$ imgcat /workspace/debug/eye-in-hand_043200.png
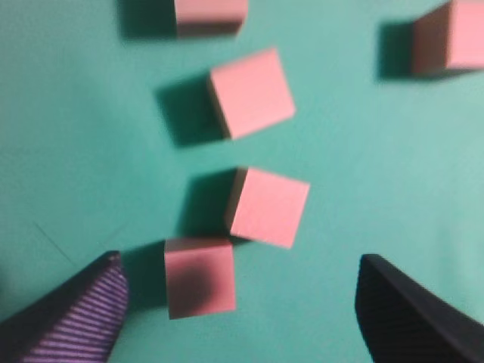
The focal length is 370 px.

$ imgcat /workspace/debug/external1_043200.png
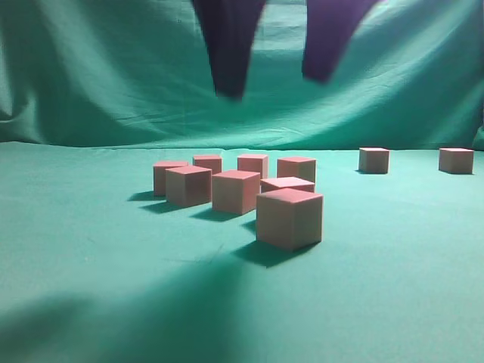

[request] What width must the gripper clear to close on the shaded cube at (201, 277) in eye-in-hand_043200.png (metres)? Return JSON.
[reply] {"result_m": 0.033}
